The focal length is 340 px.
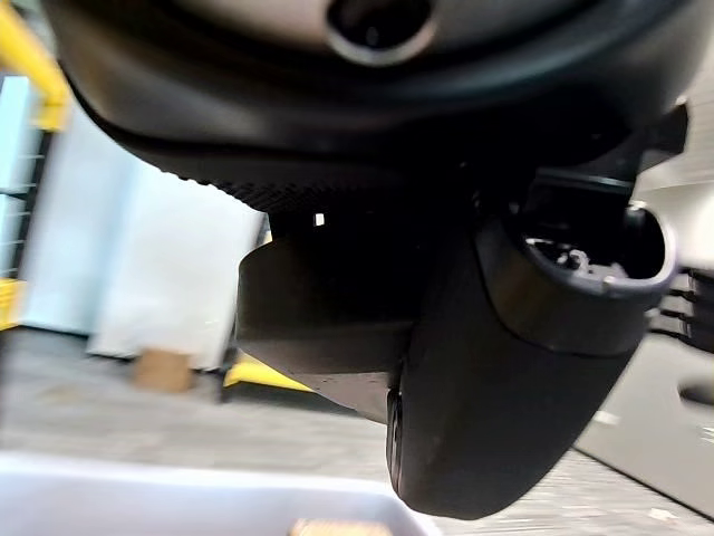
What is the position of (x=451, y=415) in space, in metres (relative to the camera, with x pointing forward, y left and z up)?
(0.068, -0.016, -0.027)

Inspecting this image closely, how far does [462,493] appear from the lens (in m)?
0.085

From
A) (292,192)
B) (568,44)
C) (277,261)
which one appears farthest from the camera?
(277,261)

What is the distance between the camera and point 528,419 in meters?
0.064

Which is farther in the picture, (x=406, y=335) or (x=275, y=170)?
(x=406, y=335)

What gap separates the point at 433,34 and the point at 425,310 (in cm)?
4.8

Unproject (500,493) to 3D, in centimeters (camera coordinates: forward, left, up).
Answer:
(8.3, -3.2, -5.2)

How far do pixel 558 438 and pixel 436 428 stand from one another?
24mm

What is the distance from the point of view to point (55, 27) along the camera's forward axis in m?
0.044

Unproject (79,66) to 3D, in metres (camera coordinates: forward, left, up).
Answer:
(0.049, 0.042, 0.031)

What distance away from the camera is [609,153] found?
0.164 feet

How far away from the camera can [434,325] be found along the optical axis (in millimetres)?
68

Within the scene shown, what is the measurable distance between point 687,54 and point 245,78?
0.059m

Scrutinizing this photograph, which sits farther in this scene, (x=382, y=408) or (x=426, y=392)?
(x=382, y=408)

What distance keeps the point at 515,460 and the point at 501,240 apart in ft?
0.169

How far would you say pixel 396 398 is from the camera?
3.86 inches

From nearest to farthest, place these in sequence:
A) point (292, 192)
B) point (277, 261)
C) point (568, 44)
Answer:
point (568, 44) → point (292, 192) → point (277, 261)

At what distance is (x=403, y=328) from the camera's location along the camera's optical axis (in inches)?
3.17

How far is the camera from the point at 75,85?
0.172 ft

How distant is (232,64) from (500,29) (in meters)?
0.035

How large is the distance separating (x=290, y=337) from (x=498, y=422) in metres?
0.055

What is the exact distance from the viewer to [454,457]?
7.7cm

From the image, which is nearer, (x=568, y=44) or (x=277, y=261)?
(x=568, y=44)
